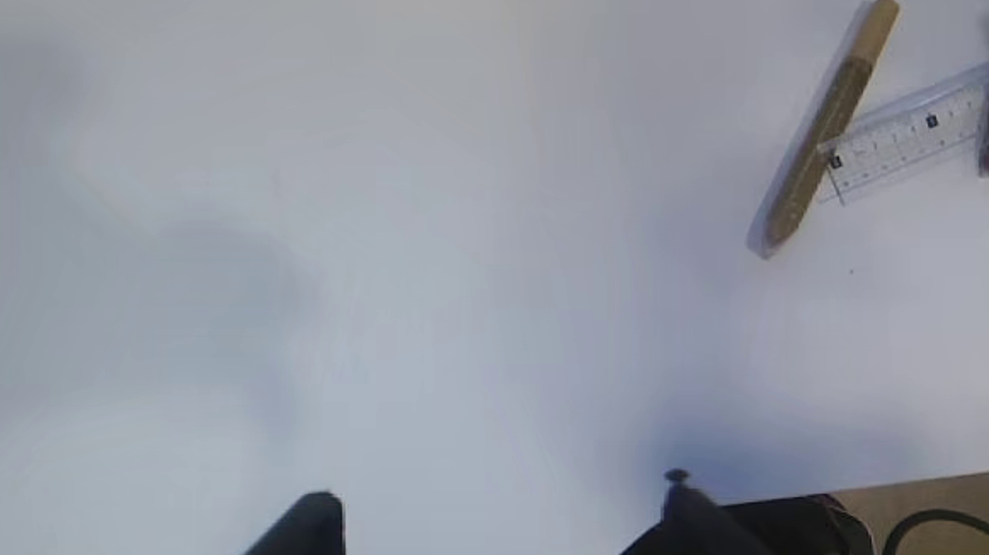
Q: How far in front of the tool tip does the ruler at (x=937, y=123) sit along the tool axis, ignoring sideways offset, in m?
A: Moving straight along its axis, the tool tip reaches the level of the ruler at (x=937, y=123) after 0.299 meters.
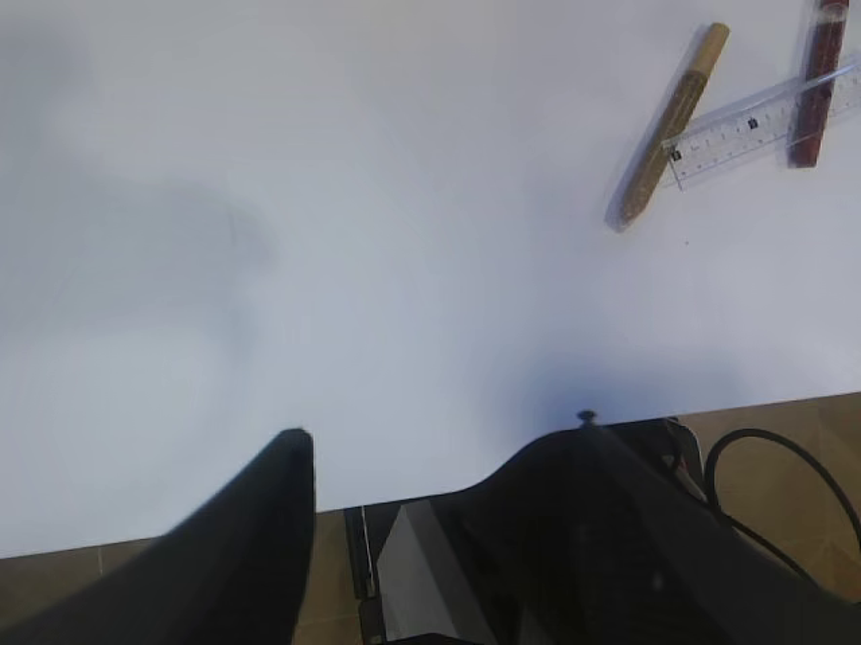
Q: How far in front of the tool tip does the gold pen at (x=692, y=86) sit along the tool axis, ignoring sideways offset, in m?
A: Moving straight along its axis, the tool tip reaches the level of the gold pen at (x=692, y=86) after 0.289 meters.
